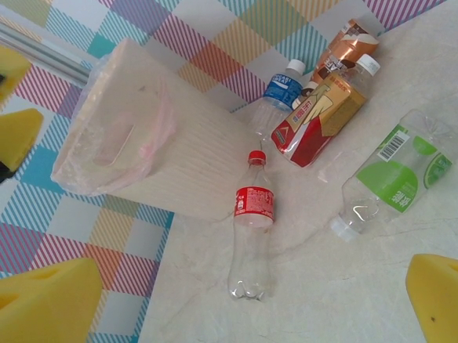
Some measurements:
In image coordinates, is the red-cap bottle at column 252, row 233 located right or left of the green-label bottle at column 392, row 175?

Left

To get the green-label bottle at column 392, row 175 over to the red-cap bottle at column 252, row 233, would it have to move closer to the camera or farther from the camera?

Farther

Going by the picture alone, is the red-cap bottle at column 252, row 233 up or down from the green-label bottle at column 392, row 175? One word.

Down

